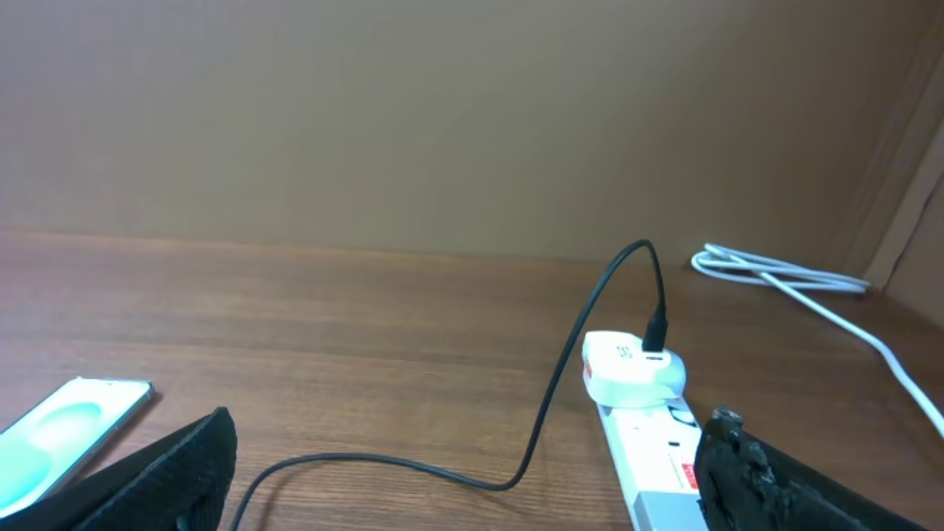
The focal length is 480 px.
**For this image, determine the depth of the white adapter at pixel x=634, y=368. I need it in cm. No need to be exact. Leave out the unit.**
34

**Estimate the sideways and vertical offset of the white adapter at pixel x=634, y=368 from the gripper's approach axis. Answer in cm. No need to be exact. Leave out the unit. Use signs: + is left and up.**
[-12, -14]

